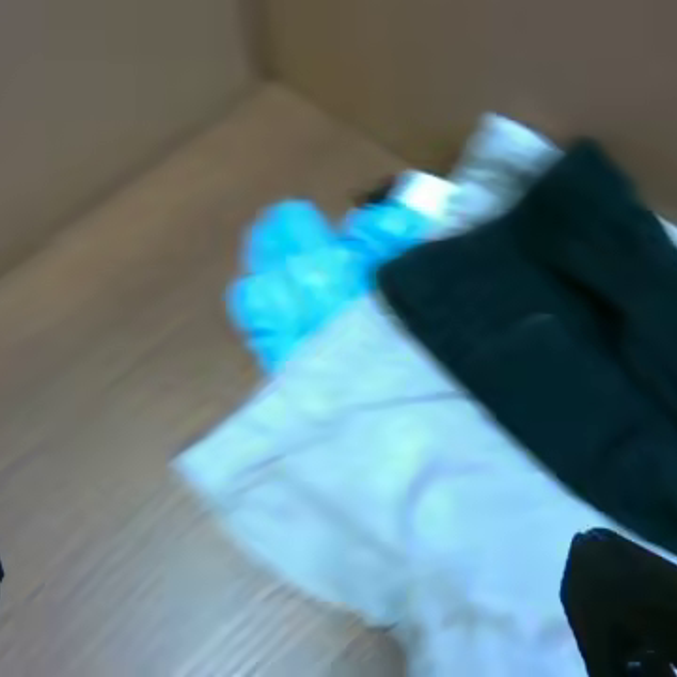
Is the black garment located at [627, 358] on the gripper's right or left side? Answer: right
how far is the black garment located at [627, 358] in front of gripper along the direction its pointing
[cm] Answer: roughly 31.6 centimeters
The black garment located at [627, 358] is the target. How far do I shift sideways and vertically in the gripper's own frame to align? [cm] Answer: right by 24.4 centimeters, down by 12.2 centimeters
